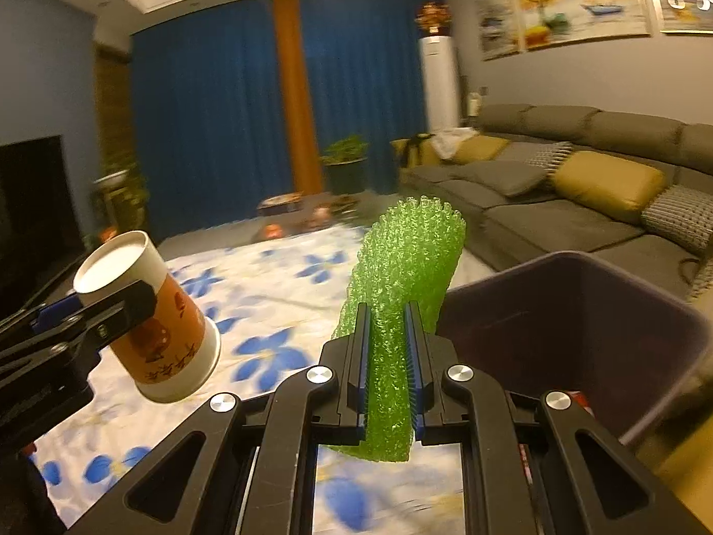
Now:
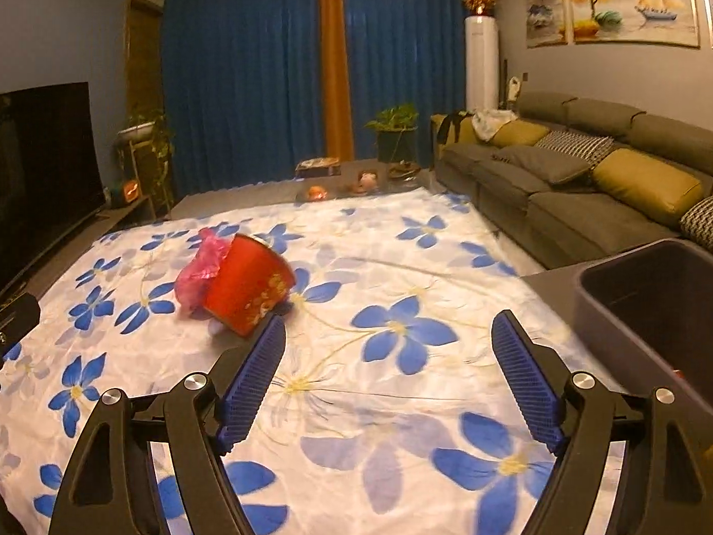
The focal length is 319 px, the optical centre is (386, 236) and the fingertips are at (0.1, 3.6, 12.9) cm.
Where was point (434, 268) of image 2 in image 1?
[317, 301]
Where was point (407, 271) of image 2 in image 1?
[293, 306]
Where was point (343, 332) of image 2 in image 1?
[226, 358]
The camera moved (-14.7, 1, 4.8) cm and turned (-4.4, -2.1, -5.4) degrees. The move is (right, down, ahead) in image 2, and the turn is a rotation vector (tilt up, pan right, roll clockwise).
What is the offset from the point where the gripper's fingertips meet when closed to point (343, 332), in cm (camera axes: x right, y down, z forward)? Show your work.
Same point in image 1: (226, 358)
Lens distortion: too large to triangulate
Depth ~ 28.8 cm
Right of the camera ~ -4.0 cm
Down from the camera ~ 9.0 cm
Offset = (right, down, depth) - fingertips = (-4.0, 9.0, 28.8) - (0.1, 3.6, 12.9) = (-4.1, 5.4, 15.9) cm
Would closing now pinch that exact spot? no
